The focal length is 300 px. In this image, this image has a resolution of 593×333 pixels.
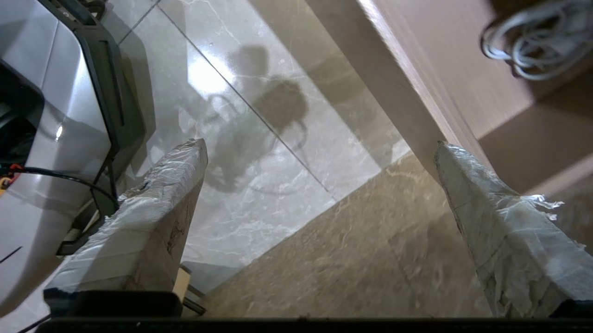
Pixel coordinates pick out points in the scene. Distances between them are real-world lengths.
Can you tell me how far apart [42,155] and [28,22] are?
16.1 centimetres

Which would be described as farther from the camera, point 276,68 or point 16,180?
point 276,68

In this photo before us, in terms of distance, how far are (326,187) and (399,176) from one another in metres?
0.154

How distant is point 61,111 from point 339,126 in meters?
0.431

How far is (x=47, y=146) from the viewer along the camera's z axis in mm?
374

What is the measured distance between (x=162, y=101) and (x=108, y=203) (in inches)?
8.32

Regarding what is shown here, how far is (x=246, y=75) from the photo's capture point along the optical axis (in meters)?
0.537

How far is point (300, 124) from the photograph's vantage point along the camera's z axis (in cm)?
58.2

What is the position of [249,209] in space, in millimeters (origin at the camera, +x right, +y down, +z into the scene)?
(-112, 92, 670)

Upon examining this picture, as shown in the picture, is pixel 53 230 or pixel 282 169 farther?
pixel 282 169

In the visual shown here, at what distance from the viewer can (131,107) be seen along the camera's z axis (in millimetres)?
447

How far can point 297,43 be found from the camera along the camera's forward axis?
1.693 feet

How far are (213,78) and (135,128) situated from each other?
0.525 feet

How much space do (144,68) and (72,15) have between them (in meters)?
0.172

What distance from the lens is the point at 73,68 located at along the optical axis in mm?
337

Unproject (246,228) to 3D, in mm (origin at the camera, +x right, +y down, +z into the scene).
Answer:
(-123, 139, 694)

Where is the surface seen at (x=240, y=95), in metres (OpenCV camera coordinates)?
(-0.109, -0.136, 0.554)

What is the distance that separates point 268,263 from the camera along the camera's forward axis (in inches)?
27.99

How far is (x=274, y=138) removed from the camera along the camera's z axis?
0.593 meters

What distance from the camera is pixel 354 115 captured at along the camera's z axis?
1.891 ft
